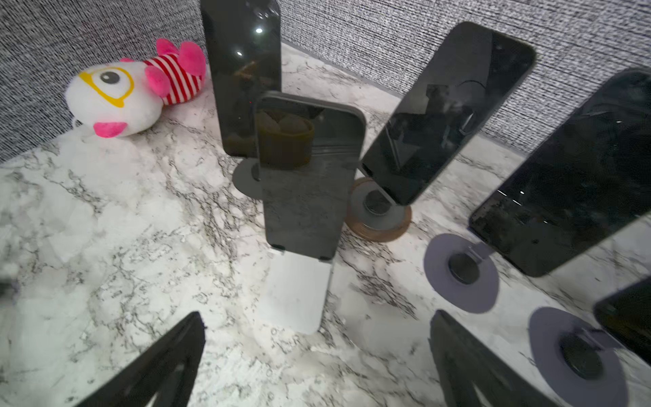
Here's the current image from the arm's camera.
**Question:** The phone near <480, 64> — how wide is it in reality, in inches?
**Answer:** 2.7 inches.

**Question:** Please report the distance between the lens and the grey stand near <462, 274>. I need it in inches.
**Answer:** 10.1 inches.

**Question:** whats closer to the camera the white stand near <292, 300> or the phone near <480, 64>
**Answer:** The phone.

